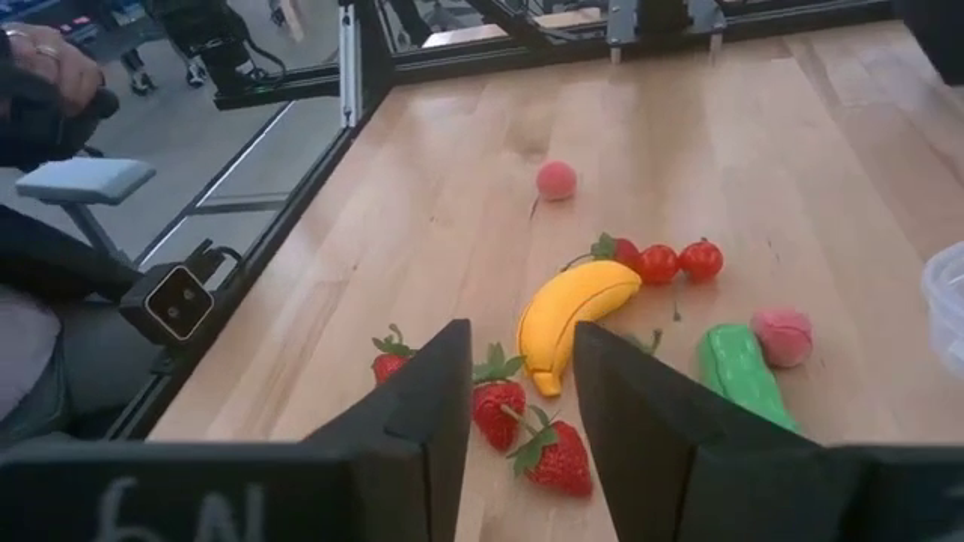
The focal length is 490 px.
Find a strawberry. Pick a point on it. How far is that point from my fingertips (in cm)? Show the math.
Where the fingertips would meet: at (527, 352), depth ≈ 10.9 cm
Strawberry: at (497, 393), depth ≈ 25.6 cm
Forward = object depth - fingertip depth = 25.6 - 10.9 = 14.7 cm
Right of the fingertips ≈ -0.1 cm
Down from the fingertips ≈ 4.6 cm
Distance = √(forward² + right² + down²) = √(14.7² + (-0.1)² + 4.6²) = 15.4 cm
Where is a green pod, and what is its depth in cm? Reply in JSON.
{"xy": [734, 371], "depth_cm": 23.8}
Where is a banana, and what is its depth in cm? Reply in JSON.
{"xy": [591, 288], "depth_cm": 29.5}
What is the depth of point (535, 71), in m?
0.618
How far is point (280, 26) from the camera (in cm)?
379.7
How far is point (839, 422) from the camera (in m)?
0.235
